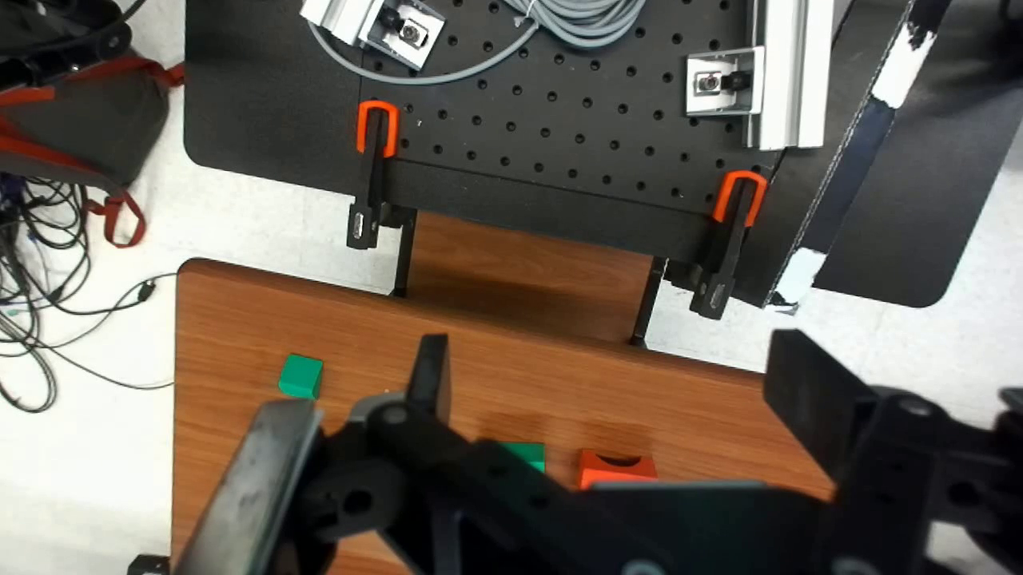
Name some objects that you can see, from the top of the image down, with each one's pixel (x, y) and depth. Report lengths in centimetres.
1. metal bracket: [778, 83], 38.2 cm
2. black perforated board: [262, 99], 44.0 cm
3. black perforated board: [610, 121], 42.1 cm
4. black orange clamp: [377, 133], 42.4 cm
5. black orange clamp: [738, 203], 41.8 cm
6. black cable: [52, 216], 126.4 cm
7. green block: [300, 377], 48.3 cm
8. orange arch block: [594, 467], 48.1 cm

